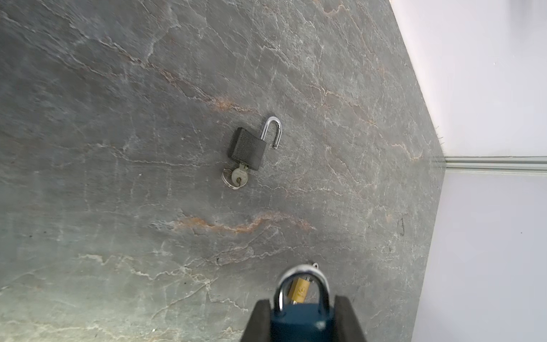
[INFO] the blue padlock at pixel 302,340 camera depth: 0.073 m
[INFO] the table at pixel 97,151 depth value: 0.170 m
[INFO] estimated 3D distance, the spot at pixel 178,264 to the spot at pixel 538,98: 0.741 m
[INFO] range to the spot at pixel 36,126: 0.153 m
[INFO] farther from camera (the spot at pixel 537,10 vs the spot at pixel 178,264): the spot at pixel 537,10
